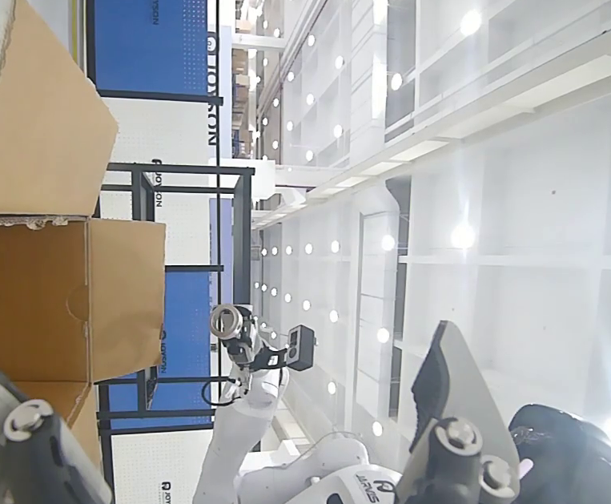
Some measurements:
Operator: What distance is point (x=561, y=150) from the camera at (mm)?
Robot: around 4480 mm
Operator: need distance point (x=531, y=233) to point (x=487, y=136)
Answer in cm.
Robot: around 139.1 cm
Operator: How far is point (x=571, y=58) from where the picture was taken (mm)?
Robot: around 4175 mm
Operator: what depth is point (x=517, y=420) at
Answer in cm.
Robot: around 64.9 cm
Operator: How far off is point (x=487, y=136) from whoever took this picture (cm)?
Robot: around 521.3 cm
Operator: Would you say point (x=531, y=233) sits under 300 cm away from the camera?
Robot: no
